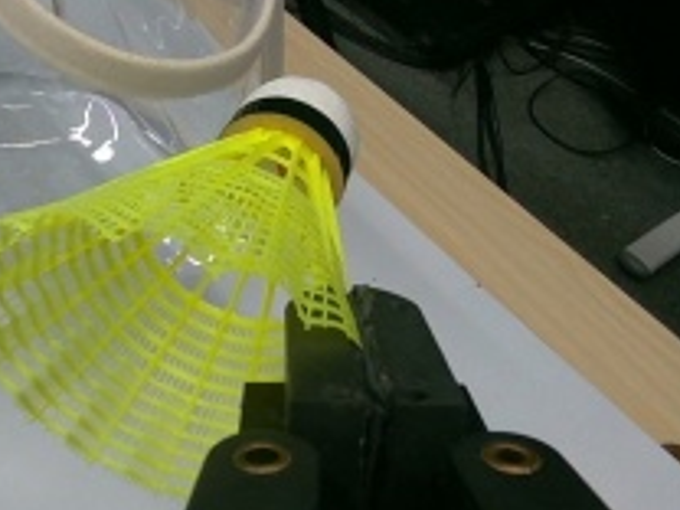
range to point [511, 57] (mm) = 1804
range to point [655, 446] (mm) = 352
range to point [315, 53] (mm) = 553
range to point [527, 276] (mm) = 443
range to point [652, 116] (mm) = 1716
range to point [606, 286] (mm) = 453
